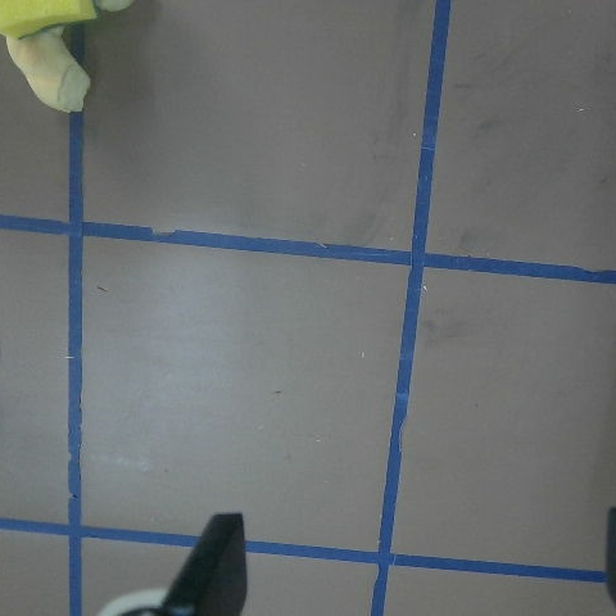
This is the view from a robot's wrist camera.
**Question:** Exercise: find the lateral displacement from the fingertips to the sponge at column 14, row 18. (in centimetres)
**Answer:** left by 22.9 cm

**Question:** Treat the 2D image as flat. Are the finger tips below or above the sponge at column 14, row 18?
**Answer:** below

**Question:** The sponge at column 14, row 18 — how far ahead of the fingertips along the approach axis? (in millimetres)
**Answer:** 209 mm

